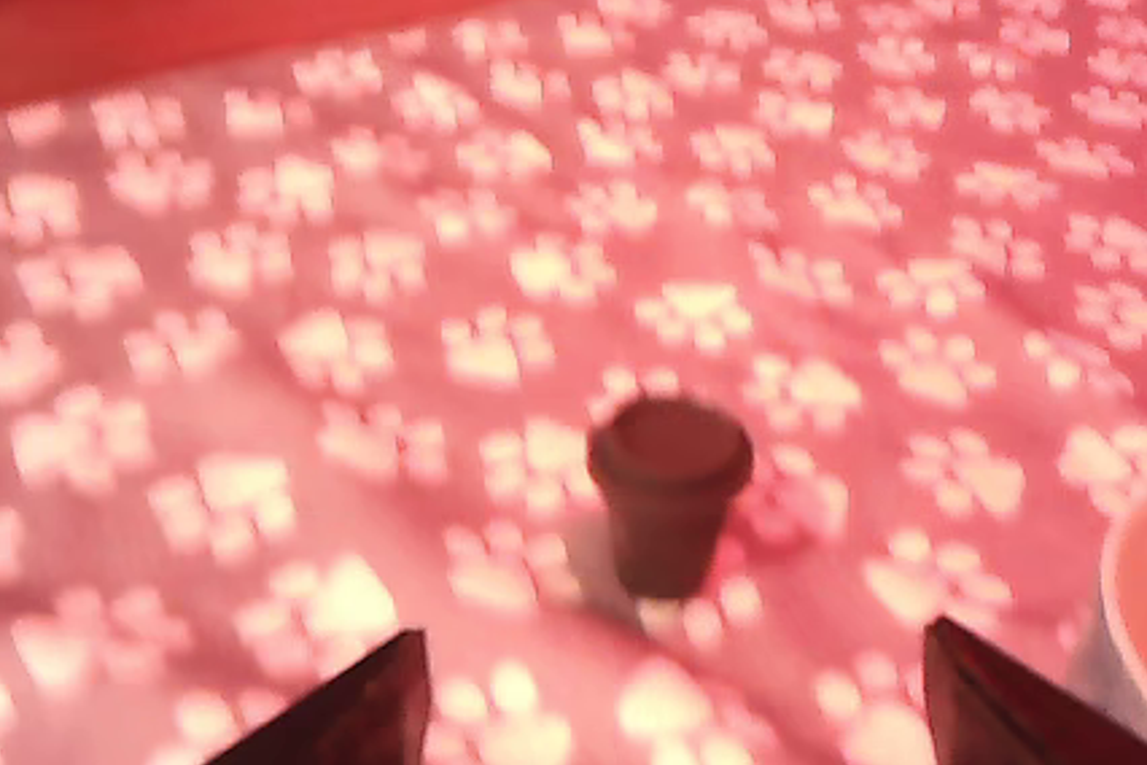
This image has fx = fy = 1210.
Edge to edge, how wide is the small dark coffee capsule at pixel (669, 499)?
It measures about 1.1 inches.
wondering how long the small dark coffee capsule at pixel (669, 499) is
Roughly 1.8 inches.
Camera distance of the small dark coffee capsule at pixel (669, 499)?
It's about 9.8 inches away.
